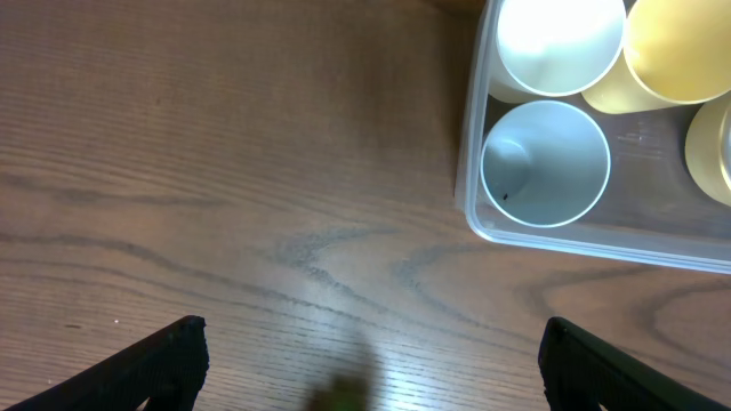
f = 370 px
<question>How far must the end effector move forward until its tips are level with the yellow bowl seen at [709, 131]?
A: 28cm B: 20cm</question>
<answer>B</answer>
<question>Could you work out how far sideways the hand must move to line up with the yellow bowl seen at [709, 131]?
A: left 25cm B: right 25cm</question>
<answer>B</answer>
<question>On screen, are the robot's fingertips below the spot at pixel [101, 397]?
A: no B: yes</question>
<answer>A</answer>
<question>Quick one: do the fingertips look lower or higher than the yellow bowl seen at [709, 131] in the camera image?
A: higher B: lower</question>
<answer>B</answer>
